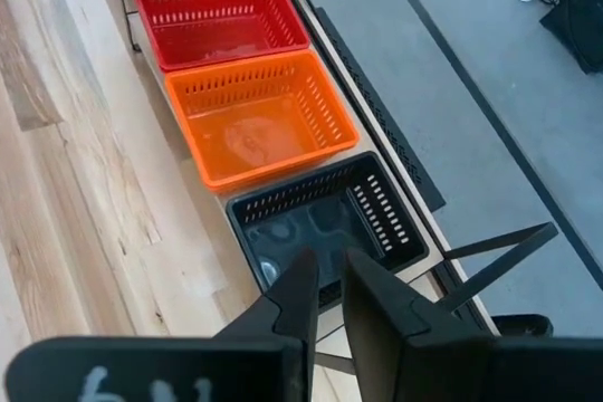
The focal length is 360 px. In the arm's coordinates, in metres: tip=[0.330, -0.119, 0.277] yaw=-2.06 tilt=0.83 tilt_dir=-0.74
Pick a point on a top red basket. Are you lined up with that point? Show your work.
Top red basket: at (204, 32)
Where the gripper would land if lowered straight down: (232, 337)
Gap right in the picture: about -0.063 m
Gap up in the picture: about 0.328 m
Picture right, in the arm's axes = (cos(yaw), sin(yaw)) = (cos(-2.06), sin(-2.06)) = (-0.470, -0.883)
Picture up, in the arm's axes = (-sin(yaw), cos(yaw)) = (0.883, -0.470)
Move = gap right * picture right + gap up * picture up = -0.063 * (-0.470, -0.883) + 0.328 * (0.883, -0.470) = (0.319, -0.099) m
Goal = tip + move = (0.330, -0.119) + (0.319, -0.099) = (0.649, -0.218) m
Distance to move = sqrt(0.319^2 + (-0.099)^2) = 0.334 m
Lined up (within 0.02 m)? 0.334 >= 0.02, so no
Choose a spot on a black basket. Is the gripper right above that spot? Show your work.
Black basket: at (333, 210)
Where the gripper would land if lowered straight down: (232, 337)
Gap right in the picture: about 0.090 m
Gap up in the picture: about 0.123 m
Picture right, in the arm's axes = (cos(yaw), sin(yaw)) = (cos(-2.06), sin(-2.06)) = (-0.470, -0.883)
Picture up, in the arm's axes = (-sin(yaw), cos(yaw)) = (0.883, -0.470)
Move = gap right * picture right + gap up * picture up = 0.090 * (-0.470, -0.883) + 0.123 * (0.883, -0.470) = (0.066, -0.137) m
Goal = tip + move = (0.330, -0.119) + (0.066, -0.137) = (0.396, -0.256) m
Distance to move = sqrt(0.066^2 + (-0.137)^2) = 0.152 m
Lined up (within 0.02 m)? 0.152 >= 0.02, so no
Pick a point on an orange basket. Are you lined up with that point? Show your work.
Orange basket: at (261, 115)
Where the gripper would land if lowered straight down: (232, 337)
Gap right in the picture: about 0.009 m
Gap up in the picture: about 0.222 m
Picture right, in the arm's axes = (cos(yaw), sin(yaw)) = (cos(-2.06), sin(-2.06)) = (-0.470, -0.883)
Picture up, in the arm's axes = (-sin(yaw), cos(yaw)) = (0.883, -0.470)
Move = gap right * picture right + gap up * picture up = 0.009 * (-0.470, -0.883) + 0.222 * (0.883, -0.470) = (0.192, -0.112) m
Goal = tip + move = (0.330, -0.119) + (0.192, -0.112) = (0.522, -0.231) m
Distance to move = sqrt(0.192^2 + (-0.112)^2) = 0.222 m
Lined up (within 0.02 m)? 0.222 >= 0.02, so no
